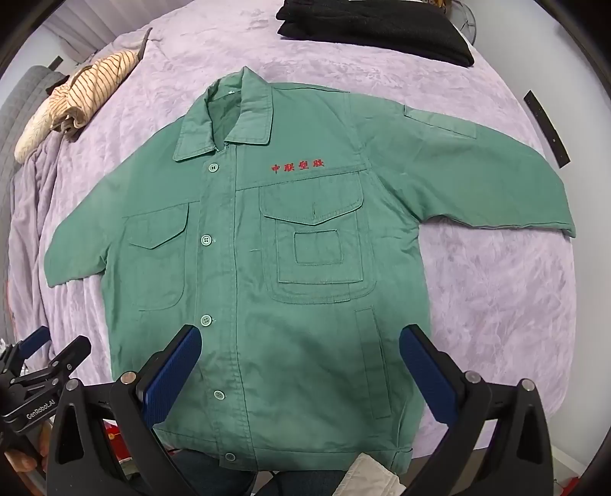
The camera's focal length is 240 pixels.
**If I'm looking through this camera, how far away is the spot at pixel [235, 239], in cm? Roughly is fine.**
30 centimetres

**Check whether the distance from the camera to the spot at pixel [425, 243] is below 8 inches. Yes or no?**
No

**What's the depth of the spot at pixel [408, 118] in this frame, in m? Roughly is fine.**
0.28 metres

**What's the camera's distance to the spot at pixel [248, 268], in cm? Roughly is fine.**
29 centimetres

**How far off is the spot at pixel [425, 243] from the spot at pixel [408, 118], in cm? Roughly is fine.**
19 centimetres

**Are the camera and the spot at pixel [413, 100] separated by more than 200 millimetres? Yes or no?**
Yes

